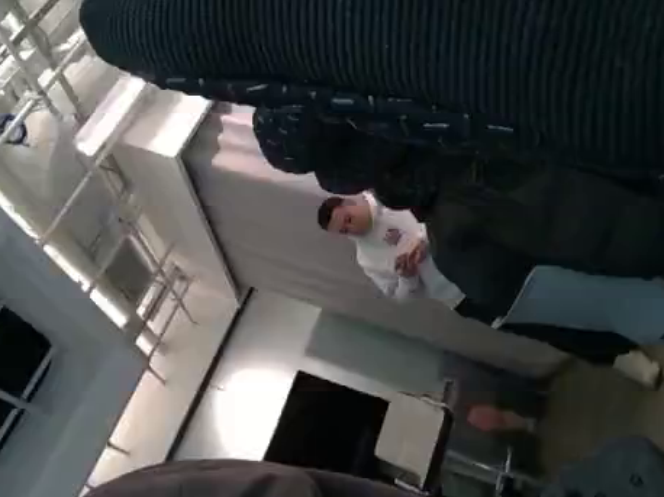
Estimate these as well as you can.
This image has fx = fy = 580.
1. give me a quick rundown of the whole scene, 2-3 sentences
The view is tilted sideways in an indoor room with pale walls and metal frames or racks on the left. Dark ribbed material with small white marks fills much of the top and right, close to the camera. Farther back, a person with short dark hair in a white top has their hands together in front of them.
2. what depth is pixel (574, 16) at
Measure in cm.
5.7
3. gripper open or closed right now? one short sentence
Can't tell, no gripper fingers are clearly visible in this view.
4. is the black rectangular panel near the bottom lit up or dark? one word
Dark
